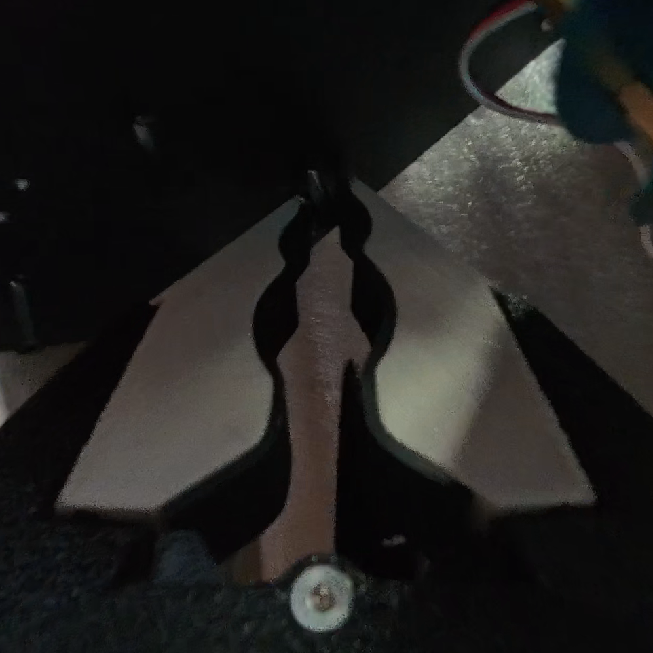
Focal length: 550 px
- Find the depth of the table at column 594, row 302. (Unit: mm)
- It's 135 mm away.
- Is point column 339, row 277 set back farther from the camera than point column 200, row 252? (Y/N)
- Y
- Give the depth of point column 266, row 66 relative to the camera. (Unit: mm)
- Maybe 94 mm.
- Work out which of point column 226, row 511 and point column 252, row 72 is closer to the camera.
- Pretty sure it's point column 226, row 511.
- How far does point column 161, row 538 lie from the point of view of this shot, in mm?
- Around 65 mm.
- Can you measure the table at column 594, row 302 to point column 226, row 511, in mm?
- Around 104 mm, point to point.
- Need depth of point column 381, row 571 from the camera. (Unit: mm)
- I'd say 158 mm.
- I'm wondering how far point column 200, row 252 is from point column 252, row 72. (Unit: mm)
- Approximately 66 mm.
